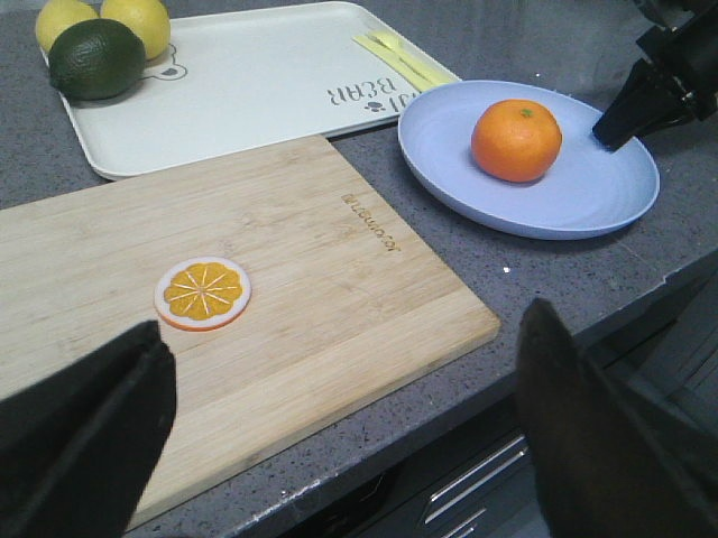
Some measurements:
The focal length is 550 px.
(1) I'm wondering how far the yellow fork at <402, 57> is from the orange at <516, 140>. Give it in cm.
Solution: Around 22.8 cm.
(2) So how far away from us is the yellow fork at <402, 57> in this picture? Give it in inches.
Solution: Around 24.6 in.
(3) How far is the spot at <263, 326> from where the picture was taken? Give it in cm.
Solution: Around 33.0 cm.
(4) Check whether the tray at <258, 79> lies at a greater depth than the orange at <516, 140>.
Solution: Yes.
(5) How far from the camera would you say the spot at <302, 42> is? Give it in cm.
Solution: Around 64.0 cm.
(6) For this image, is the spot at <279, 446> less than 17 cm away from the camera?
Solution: No.
